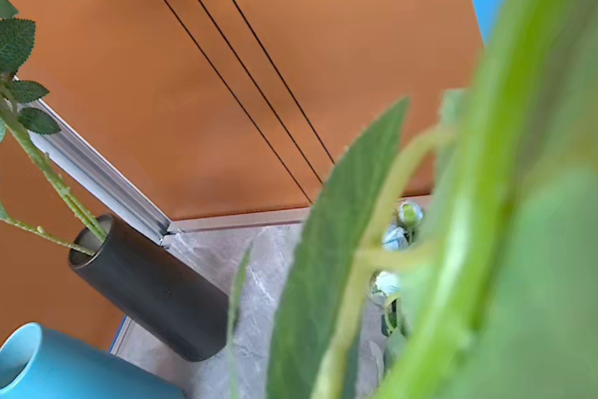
Input: Suppose the black vase at (159,291) gets nudged to the right in the picture; would it end up more centred?
[a] no
[b] yes
Output: b
Input: If the photo is trimmed a little at a time from the top, which of the blue vase at (74,387) or the black vase at (159,291) gets cut off first?
[a] the black vase
[b] the blue vase
Output: a
